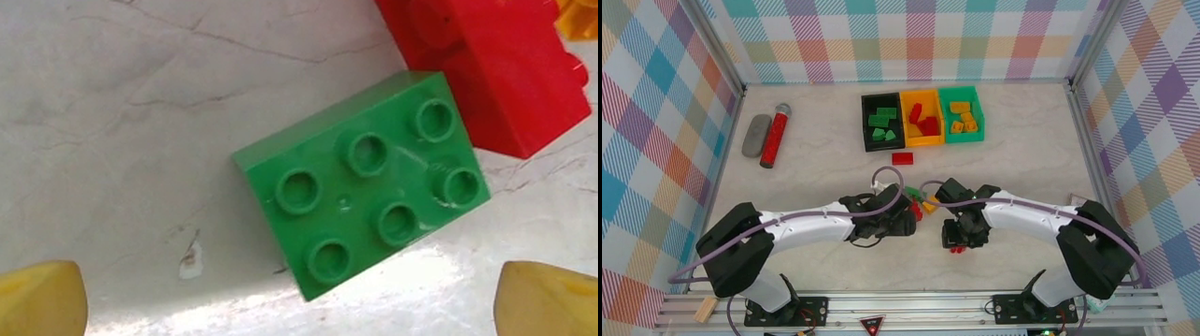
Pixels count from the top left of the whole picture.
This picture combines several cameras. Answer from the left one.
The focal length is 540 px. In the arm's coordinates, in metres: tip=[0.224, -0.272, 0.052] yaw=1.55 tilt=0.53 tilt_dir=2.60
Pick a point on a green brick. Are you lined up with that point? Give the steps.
Green brick: at (360, 183)
Spot straight below the gripper: (249, 239)
Gap right in the image ~ 0.019 m
Gap up in the image ~ 0.015 m
Image right, in the arm's axes = (cos(yaw), sin(yaw)) = (cos(1.55), sin(1.55)) = (0.021, 1.000)
Image up, in the arm's axes = (-sin(yaw), cos(yaw)) = (-1.000, 0.021)
Move = gap right * image right + gap up * image up = 0.019 * (0.021, 1.000) + 0.015 * (-1.000, 0.021) = (-0.015, 0.019) m
New position = tip + move = (0.224, -0.272) + (-0.015, 0.019) = (0.209, -0.253) m
Distance to move = sqrt((-0.015)**2 + 0.019**2) = 0.024 m
Lined up (within 0.02 m)? 0.024 >= 0.02, so no
